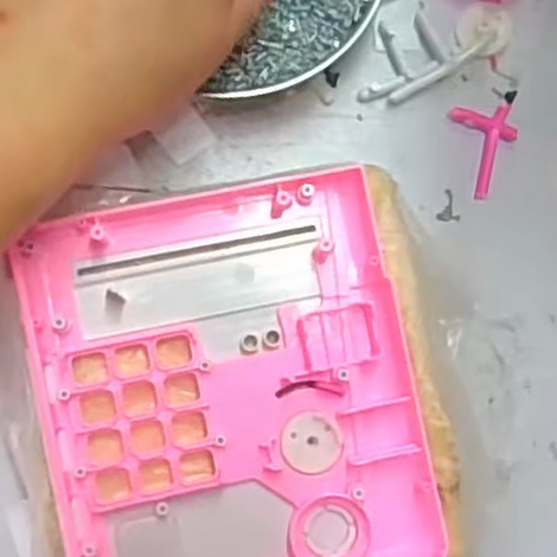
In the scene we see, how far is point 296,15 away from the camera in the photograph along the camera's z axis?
0.335 metres

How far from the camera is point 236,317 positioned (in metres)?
0.302

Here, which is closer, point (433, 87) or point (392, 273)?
point (392, 273)

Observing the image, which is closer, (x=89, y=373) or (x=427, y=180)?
(x=89, y=373)

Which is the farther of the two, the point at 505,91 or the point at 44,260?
the point at 505,91

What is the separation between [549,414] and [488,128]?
0.417 ft

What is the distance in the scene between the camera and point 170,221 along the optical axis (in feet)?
0.995

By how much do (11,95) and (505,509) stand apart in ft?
0.824

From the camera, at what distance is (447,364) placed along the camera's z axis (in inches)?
12.08

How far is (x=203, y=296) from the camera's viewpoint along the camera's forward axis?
304mm

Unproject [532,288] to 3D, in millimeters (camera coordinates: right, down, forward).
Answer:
(111, 5, 345)

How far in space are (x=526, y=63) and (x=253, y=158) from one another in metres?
0.129

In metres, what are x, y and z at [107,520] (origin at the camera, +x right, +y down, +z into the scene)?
(-0.063, 0.089, 0.291)

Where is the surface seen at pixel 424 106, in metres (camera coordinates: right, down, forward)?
(0.064, -0.075, 0.350)

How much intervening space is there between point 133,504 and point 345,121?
180 mm

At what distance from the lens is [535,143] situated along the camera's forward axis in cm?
35.1

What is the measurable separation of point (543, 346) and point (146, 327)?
0.171 m

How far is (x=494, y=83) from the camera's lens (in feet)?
1.159

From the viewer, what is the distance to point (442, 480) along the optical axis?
292mm

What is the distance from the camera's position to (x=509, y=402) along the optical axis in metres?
0.339

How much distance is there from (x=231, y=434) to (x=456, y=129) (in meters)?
0.164
